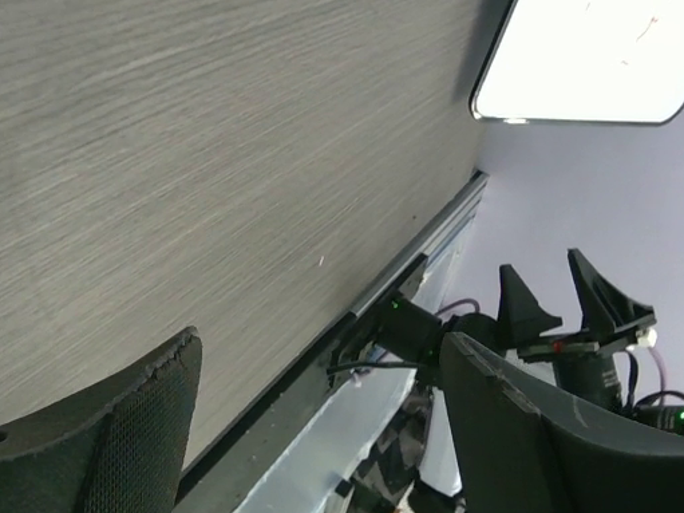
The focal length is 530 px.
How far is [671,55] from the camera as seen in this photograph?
1.729 ft

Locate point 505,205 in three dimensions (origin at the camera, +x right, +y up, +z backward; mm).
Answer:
(248, 77, -803)

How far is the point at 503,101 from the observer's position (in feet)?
1.56

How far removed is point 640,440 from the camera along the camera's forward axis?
0.210ft

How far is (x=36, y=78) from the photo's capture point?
14.7cm

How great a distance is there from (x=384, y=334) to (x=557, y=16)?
1.124 feet

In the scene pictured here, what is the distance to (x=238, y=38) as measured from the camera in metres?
0.21

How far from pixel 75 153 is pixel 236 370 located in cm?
21.5

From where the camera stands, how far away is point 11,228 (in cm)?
16.2

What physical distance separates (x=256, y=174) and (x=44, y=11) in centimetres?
13.2

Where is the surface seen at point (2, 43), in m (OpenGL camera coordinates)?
(-0.089, 0.056, -0.135)

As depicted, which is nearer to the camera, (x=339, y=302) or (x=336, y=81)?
(x=336, y=81)

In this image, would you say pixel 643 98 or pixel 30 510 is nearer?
pixel 30 510

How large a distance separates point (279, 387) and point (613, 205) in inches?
20.80

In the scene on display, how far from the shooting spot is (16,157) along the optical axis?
0.15 m

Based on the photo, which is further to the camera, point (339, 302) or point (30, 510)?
point (339, 302)

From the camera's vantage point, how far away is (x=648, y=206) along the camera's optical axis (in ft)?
2.26

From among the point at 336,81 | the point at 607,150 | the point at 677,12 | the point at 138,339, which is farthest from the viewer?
the point at 607,150

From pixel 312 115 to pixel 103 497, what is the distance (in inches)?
9.22

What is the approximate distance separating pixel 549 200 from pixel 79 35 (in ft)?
2.34

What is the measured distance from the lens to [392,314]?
1.888 feet

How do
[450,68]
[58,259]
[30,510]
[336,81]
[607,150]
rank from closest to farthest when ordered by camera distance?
[30,510], [58,259], [336,81], [450,68], [607,150]

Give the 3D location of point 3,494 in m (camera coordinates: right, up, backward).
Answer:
(-0.036, -0.026, -0.055)
